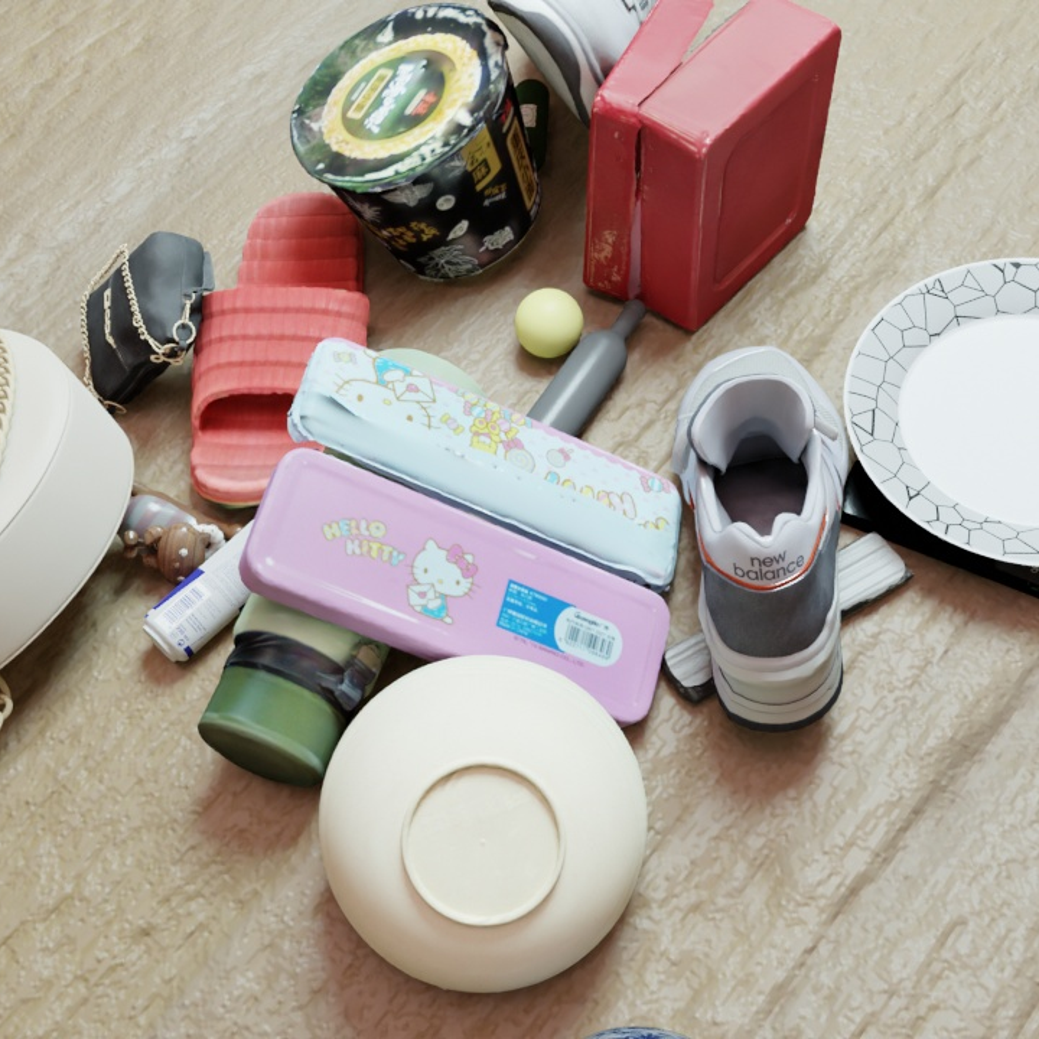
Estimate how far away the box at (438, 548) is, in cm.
65.5
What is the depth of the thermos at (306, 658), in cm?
67.9
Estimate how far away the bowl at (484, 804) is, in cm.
56.9
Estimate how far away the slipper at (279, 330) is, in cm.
78.3
